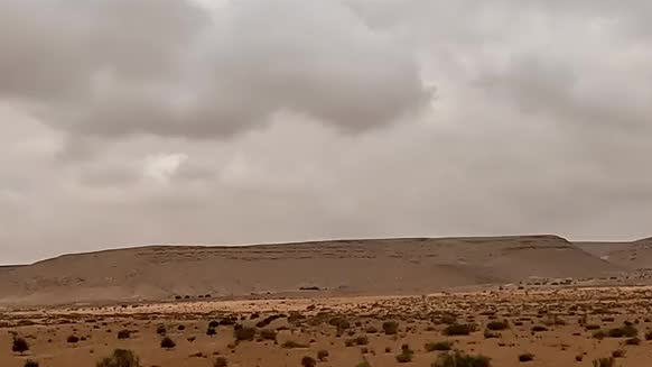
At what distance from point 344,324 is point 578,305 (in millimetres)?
27616

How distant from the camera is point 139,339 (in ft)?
174

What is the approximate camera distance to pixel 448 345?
3849cm

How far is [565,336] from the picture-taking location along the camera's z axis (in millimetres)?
45459

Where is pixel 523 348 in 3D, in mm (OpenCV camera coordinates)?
(7126, 5992, 39263)

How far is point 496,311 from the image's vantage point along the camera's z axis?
7497 centimetres

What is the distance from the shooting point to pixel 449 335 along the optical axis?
47027mm

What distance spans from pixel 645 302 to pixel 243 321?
103 ft

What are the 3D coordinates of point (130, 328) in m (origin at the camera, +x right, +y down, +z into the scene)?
(-12.28, 9.10, 66.07)

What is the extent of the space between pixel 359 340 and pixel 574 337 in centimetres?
875

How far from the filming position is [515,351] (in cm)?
3778

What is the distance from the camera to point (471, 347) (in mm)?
40234

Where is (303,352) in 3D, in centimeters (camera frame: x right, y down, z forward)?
(-87, 638, 4005)

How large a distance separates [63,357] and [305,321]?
87.8 ft

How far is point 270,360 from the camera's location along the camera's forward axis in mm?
37140

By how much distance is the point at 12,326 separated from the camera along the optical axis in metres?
73.8

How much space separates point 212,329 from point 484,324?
46.9 ft

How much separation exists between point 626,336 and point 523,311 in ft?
102
